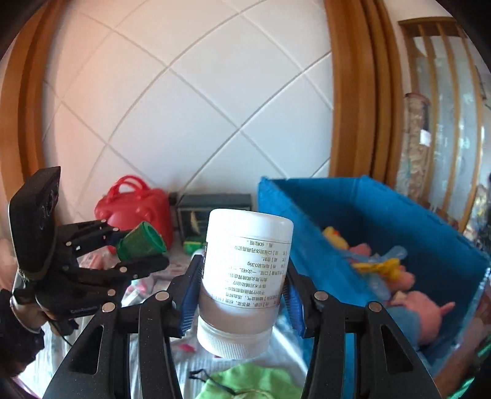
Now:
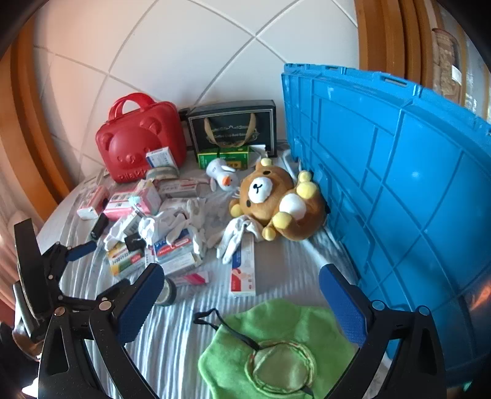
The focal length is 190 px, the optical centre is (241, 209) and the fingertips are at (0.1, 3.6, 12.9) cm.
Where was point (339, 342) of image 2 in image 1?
[292, 390]
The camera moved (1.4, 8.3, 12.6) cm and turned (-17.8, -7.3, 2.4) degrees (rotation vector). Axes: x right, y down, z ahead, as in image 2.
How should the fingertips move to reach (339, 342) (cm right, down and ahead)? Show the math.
Match in image 1: (292, 390)
Lens distortion: too large to triangulate
Depth ≈ 19.1 cm
Right of the camera ≈ 13.7 cm
Down from the camera ≈ 18.8 cm
From the fingertips = (right, down, depth) - fingertips = (13.7, 18.8, 19.1) - (0.1, 3.6, 12.9) = (13.6, 15.2, 6.2) cm
If I closed now, would that point be between the fingertips? no
